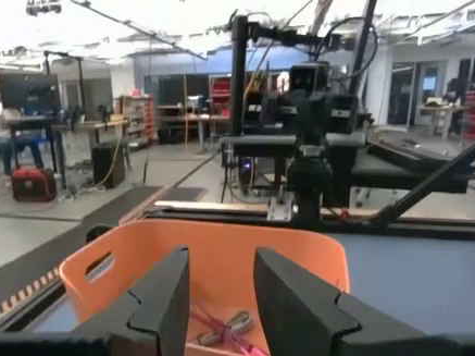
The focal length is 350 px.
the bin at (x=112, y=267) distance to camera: 17.5 in.
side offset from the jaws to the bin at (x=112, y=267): Left: 4.3 in.
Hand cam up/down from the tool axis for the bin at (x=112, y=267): Down.
